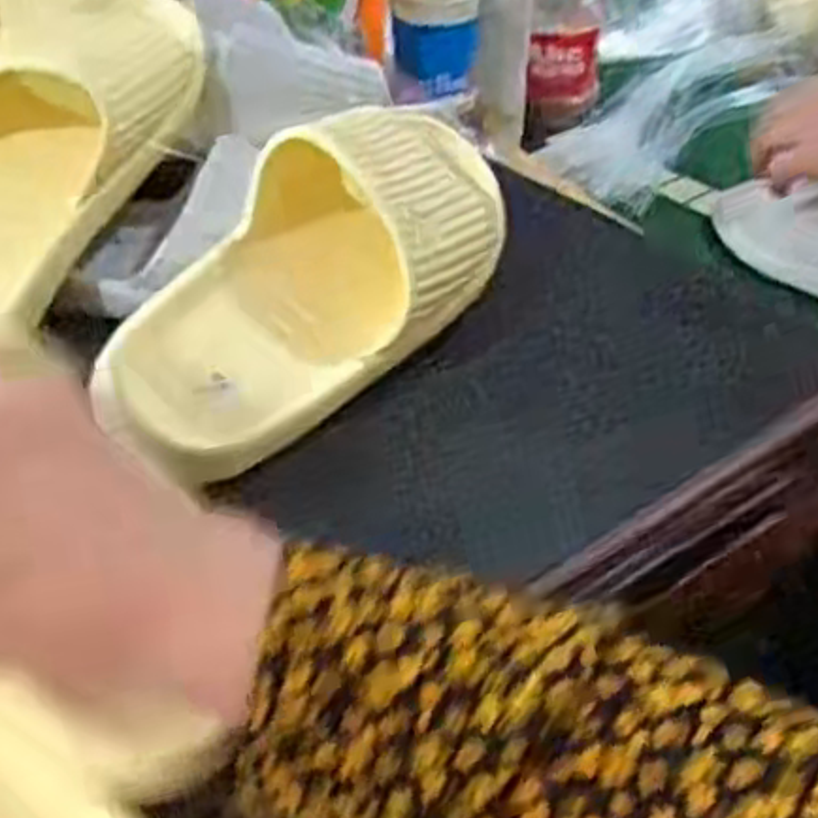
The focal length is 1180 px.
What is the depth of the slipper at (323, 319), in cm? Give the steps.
Edge pixels: (142, 449), (459, 132)
Actual span parallel to the image plane ≈ 20.4 cm
Span in pixels = √((459 - 142)² + (449 - 132)²) = 448 px
Depth = focal length · actual span / span in pixels = 1180 · 20.4 / 448 = 53.7 cm
